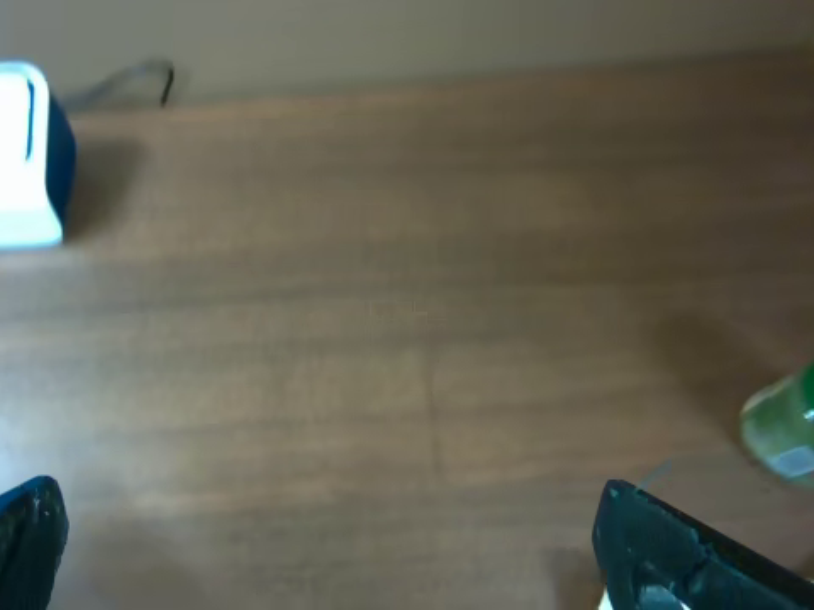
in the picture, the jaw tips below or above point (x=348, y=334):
below
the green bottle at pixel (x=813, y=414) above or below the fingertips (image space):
above
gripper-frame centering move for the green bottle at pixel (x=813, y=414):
right by 27 cm / down by 11 cm
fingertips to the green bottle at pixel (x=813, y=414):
34 cm
